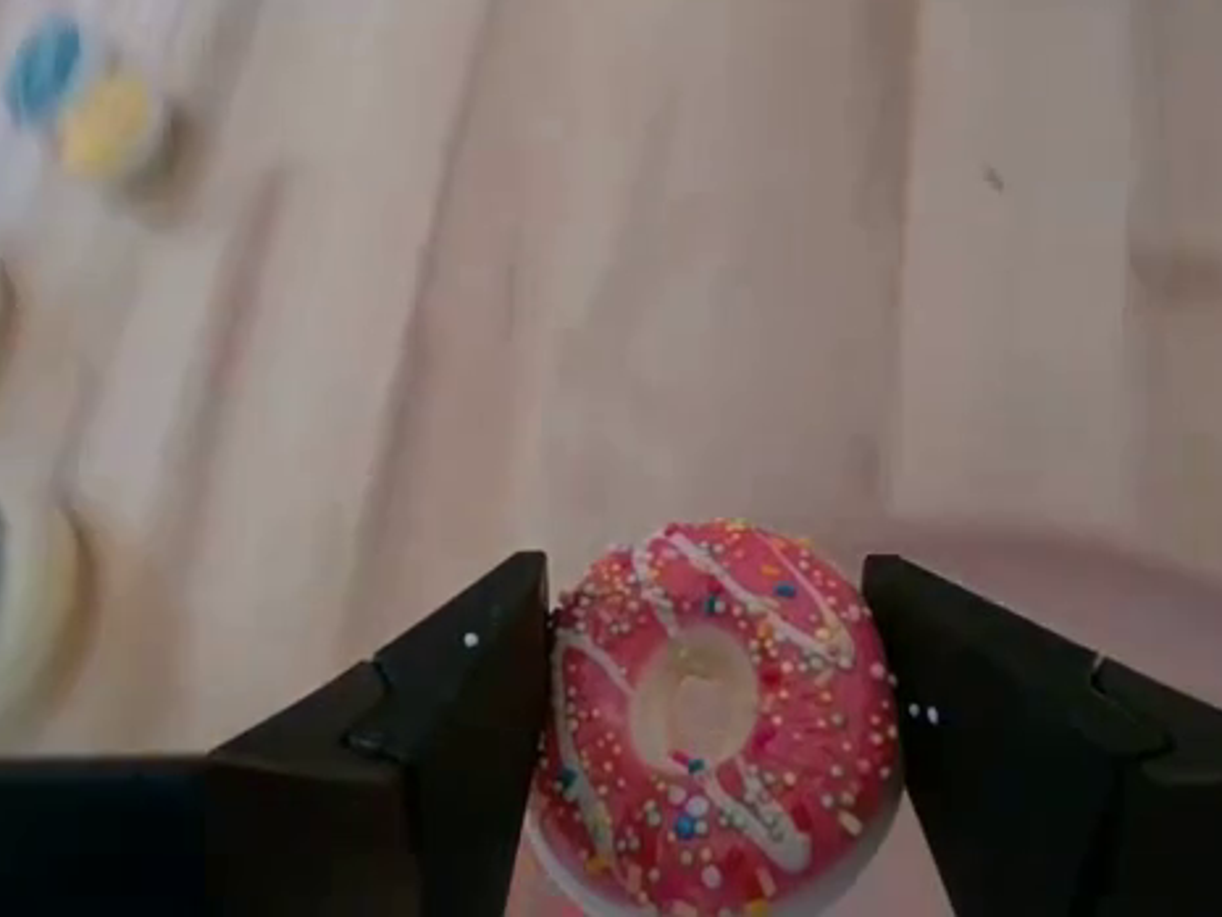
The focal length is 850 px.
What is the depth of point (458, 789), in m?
0.069
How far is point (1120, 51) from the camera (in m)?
0.180
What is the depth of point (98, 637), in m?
0.256
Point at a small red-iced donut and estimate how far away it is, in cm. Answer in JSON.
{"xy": [716, 784], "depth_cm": 8.5}
